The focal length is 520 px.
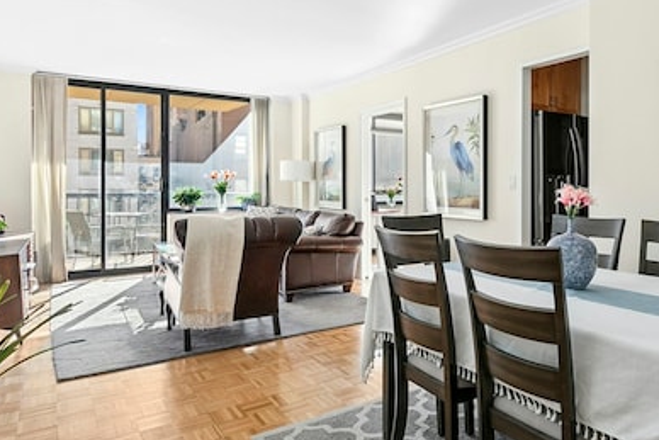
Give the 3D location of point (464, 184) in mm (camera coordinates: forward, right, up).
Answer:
(4484, 1222, 321)

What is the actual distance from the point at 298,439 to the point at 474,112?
304cm

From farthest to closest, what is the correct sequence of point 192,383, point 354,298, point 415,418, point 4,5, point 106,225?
1. point 106,225
2. point 354,298
3. point 4,5
4. point 192,383
5. point 415,418

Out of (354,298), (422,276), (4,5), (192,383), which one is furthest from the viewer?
(354,298)

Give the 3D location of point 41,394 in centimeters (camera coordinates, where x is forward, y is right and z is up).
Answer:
(317, -153, -94)

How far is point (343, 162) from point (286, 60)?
1574 millimetres

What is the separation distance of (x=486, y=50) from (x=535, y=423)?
11.4 ft

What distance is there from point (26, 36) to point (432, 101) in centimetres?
365

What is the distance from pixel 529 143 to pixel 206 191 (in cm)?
483

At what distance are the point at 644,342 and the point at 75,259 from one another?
6886 millimetres

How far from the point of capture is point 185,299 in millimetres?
3659

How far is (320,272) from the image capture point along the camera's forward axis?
5235 mm

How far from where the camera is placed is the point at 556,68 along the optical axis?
4562mm

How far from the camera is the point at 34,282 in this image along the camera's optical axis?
5930 mm

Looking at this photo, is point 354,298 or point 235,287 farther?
point 354,298

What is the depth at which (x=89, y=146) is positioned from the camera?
6931 millimetres

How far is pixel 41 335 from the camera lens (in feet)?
14.3

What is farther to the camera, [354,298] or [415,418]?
[354,298]

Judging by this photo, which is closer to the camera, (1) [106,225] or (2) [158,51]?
(2) [158,51]

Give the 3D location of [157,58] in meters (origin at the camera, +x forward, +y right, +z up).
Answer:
(5.55, -1.72, 1.66)

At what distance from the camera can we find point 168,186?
23.8 ft

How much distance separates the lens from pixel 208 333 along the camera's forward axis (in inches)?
164

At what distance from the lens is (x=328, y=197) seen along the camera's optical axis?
276 inches
